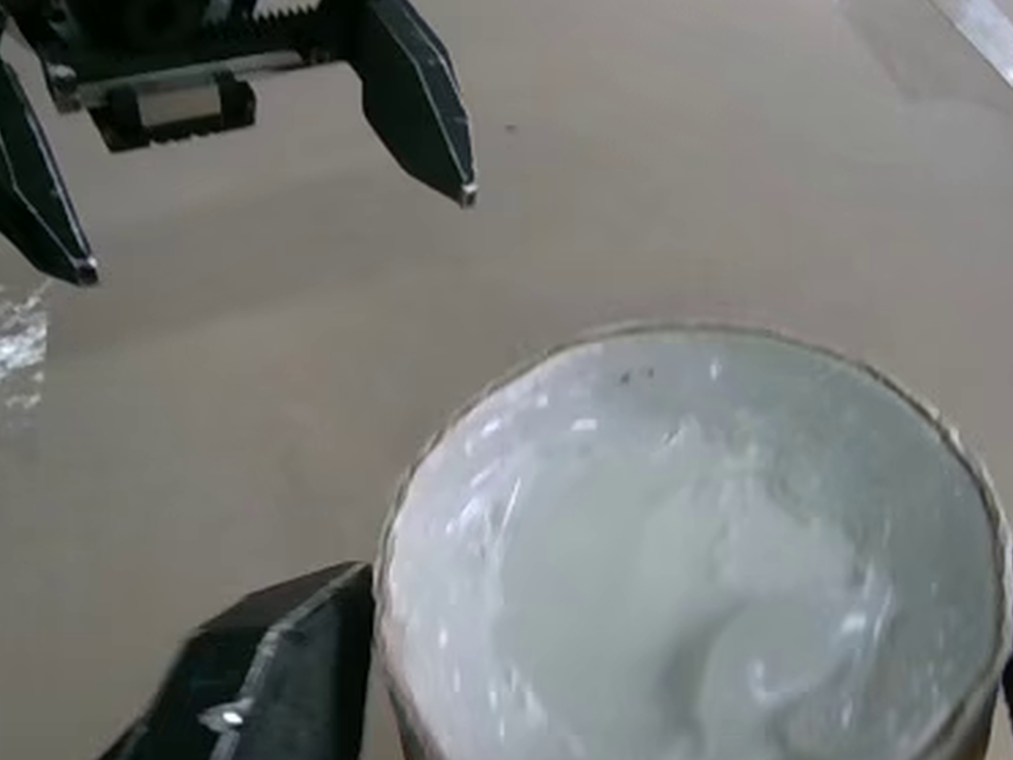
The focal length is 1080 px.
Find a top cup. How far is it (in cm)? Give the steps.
Position in the image: (693, 695)
Edge pixels: (398, 727), (989, 727)
Span in pixels = 989 - 398 = 591 px
Actual span ≈ 4.7 cm
Distance from the camera = focal length · actual span / span in pixels = 1080 · 4.7 / 591 = 8.6 cm
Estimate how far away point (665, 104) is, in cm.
40.2
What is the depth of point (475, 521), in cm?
9.7
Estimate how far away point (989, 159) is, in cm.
36.8
